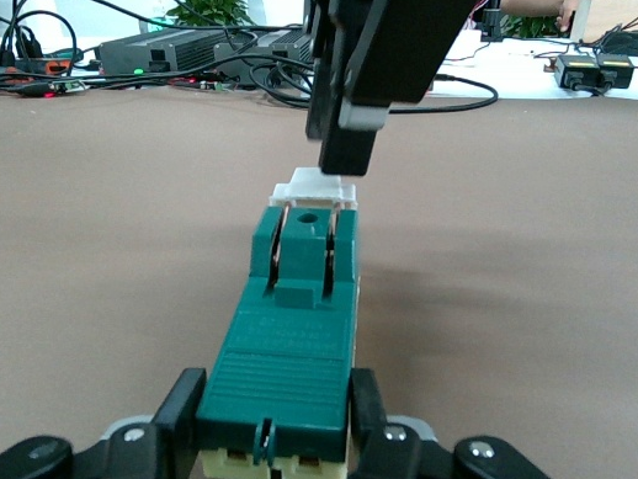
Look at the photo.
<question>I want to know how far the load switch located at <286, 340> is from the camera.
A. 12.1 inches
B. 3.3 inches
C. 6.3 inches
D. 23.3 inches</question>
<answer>C</answer>
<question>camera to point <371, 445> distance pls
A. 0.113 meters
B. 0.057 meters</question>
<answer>A</answer>
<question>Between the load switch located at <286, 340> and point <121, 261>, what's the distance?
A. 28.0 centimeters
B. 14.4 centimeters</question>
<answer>B</answer>
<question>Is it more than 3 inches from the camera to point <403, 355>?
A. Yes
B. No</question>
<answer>A</answer>
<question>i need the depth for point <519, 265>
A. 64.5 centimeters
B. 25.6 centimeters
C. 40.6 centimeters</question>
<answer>B</answer>
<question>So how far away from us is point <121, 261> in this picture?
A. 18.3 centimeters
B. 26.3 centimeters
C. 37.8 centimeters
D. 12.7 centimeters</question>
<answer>B</answer>
